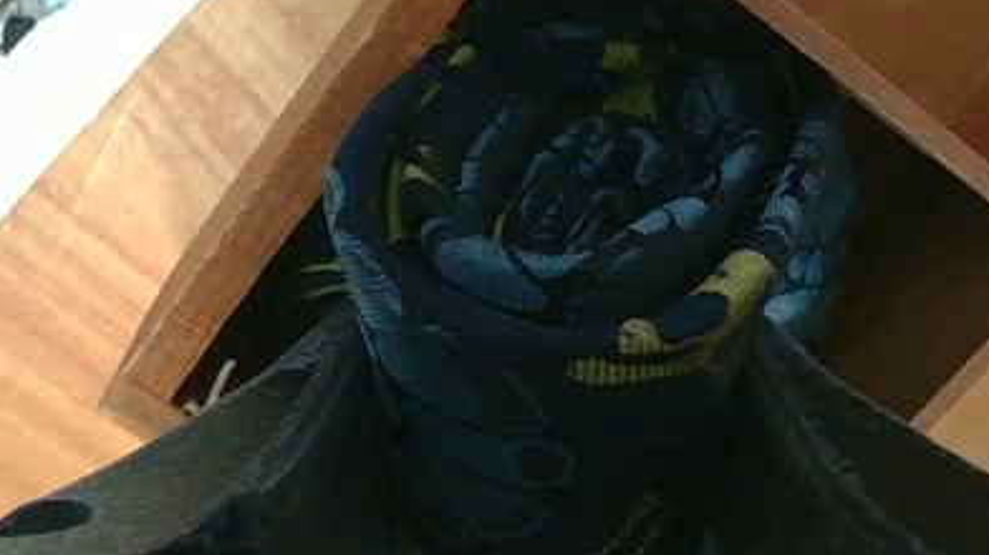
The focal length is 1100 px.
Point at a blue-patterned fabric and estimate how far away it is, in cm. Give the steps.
Location: (591, 180)
Edges: (337, 248), (730, 408)
Size in the image = sqrt((730 - 337)^2 + (408 - 248)^2) = 424 px
Physical size: about 4.2 cm
Distance = focal length * physical size / size in the image = 1100 * 4.2 / 424 = 10.9 cm
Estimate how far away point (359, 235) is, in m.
0.103
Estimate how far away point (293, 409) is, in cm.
10.0
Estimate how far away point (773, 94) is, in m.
0.126
